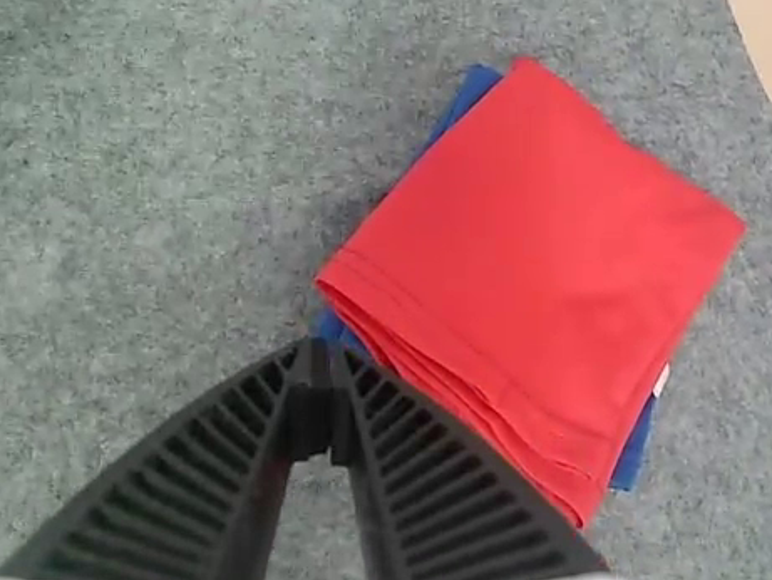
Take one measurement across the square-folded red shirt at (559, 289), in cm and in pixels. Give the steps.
Actual size ≈ 14.3 cm
Edges: (412, 168), (658, 371)
Apparent size = sqrt((658 - 412)^2 + (371 - 168)^2) = 319 px
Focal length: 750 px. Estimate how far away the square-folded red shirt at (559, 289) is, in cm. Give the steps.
Distance = focal length * actual size / apparent size = 750 * 14.3 / 319 = 33.6 cm
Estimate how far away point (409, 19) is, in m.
0.399
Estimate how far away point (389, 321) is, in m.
0.307
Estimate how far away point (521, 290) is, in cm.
33.2
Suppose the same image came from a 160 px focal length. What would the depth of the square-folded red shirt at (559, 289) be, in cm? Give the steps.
Distance = focal length * actual size / apparent size = 160 * 14.3 / 319 = 7.2 cm
